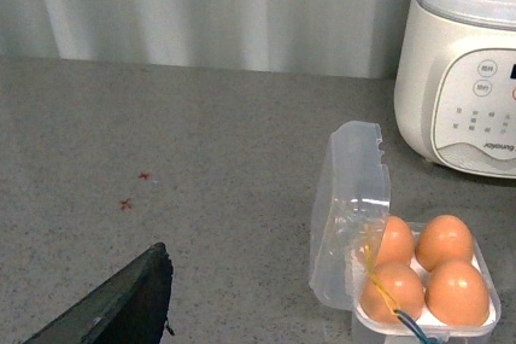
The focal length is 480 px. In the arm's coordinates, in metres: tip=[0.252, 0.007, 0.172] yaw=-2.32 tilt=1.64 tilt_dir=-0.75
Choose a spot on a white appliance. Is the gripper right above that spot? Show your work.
White appliance: pixel (512, 39)
Spot straight below the gripper: below the picture
Error right in the picture ~ 0.158 m
Error up in the picture ~ 0.340 m
Picture right, in the arm's axes = (cos(yaw), sin(yaw)) = (cos(-2.32), sin(-2.32)) = (-0.681, -0.732)
Picture up, in the arm's axes = (-sin(yaw), cos(yaw)) = (0.732, -0.681)
Move = error right * picture right + error up * picture up = 0.158 * (-0.681, -0.732) + 0.340 * (0.732, -0.681) = (0.141, -0.347) m
Target = tip + move = (0.252, 0.007) + (0.141, -0.347) = (0.393, -0.340) m
Length of the move = sqrt(0.141**2 + (-0.347)**2) = 0.375 m
Lined up (within 0.02 m)? 0.375 >= 0.02, so no
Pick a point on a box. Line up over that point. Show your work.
Box: pixel (352, 200)
Spot straight below the gripper: below the picture
Error right in the picture ~ 0.010 m
Error up in the picture ~ 0.148 m
Picture right, in the arm's axes = (cos(yaw), sin(yaw)) = (cos(-2.32), sin(-2.32)) = (-0.681, -0.732)
Picture up, in the arm's axes = (-sin(yaw), cos(yaw)) = (0.732, -0.681)
Move = error right * picture right + error up * picture up = 0.010 * (-0.681, -0.732) + 0.148 * (0.732, -0.681) = (0.102, -0.108) m
Target = tip + move = (0.252, 0.007) + (0.102, -0.108) = (0.354, -0.101) m
Length of the move = sqrt(0.102**2 + (-0.108)**2) = 0.149 m
Lined up to begin with (within 0.02 m)? 0.149 >= 0.02, so no
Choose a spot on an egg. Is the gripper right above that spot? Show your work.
Egg: pixel (457, 291)
Spot straight below the gripper: below the picture
Error right in the picture ~ 0.081 m
Error up in the picture ~ 0.157 m
Picture right, in the arm's axes = (cos(yaw), sin(yaw)) = (cos(-2.32), sin(-2.32)) = (-0.681, -0.732)
Picture up, in the arm's axes = (-sin(yaw), cos(yaw)) = (0.732, -0.681)
Move = error right * picture right + error up * picture up = 0.081 * (-0.681, -0.732) + 0.157 * (0.732, -0.681) = (0.060, -0.166) m
Target = tip + move = (0.252, 0.007) + (0.060, -0.166) = (0.312, -0.159) m
Length of the move = sqrt(0.060**2 + (-0.166)**2) = 0.177 m
Lined up (within 0.02 m)? 0.177 >= 0.02, so no
